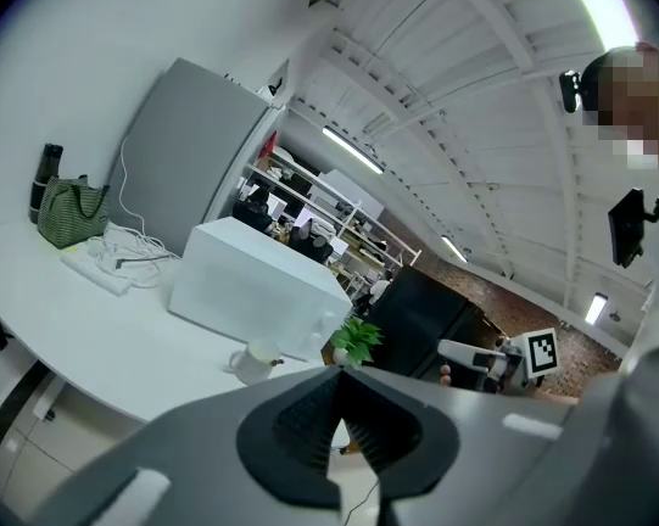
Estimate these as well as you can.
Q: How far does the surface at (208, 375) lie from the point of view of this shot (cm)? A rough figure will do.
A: 32cm
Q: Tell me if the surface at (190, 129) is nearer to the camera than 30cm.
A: no
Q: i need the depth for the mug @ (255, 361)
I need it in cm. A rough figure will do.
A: 35cm
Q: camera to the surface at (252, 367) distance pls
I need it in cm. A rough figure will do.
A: 35cm
